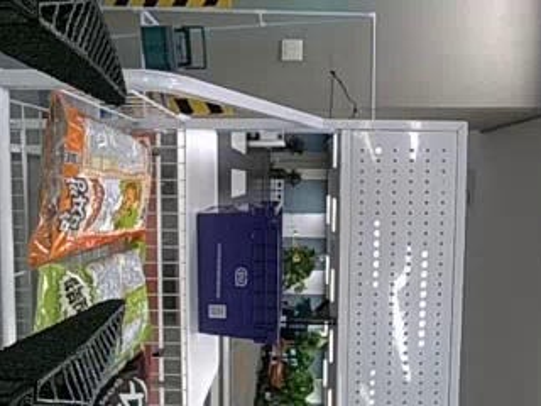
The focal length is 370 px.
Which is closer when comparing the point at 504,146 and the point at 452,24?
the point at 452,24

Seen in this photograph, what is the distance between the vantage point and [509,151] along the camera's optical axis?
2.462 metres

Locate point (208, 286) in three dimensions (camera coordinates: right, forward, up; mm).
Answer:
(-244, 1453, -332)

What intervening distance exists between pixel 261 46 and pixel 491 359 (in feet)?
8.876

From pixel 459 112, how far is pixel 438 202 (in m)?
1.935

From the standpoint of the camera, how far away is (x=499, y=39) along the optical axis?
2.034 metres

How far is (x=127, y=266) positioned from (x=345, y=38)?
2028mm

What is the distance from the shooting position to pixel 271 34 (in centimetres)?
214.1

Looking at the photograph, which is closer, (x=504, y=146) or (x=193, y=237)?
(x=193, y=237)

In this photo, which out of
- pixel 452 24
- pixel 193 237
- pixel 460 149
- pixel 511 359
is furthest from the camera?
pixel 511 359

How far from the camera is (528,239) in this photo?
225.9 centimetres

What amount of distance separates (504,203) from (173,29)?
7.807ft

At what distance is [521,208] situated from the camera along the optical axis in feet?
7.664

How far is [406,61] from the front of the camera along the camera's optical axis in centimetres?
207.3

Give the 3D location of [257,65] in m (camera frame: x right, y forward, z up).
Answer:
(-0.075, 2.163, 0.816)

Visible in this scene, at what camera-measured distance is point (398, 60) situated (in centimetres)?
207.6

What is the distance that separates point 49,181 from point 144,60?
1469 mm

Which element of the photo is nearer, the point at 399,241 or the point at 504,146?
the point at 399,241

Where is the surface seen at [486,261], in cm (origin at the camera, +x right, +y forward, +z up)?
(163.7, 274.7, -44.4)

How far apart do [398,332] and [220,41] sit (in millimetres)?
2024

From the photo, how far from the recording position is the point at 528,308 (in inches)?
88.54

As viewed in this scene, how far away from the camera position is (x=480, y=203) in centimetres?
282.8

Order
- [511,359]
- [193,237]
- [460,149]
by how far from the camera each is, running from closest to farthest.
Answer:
[460,149]
[193,237]
[511,359]
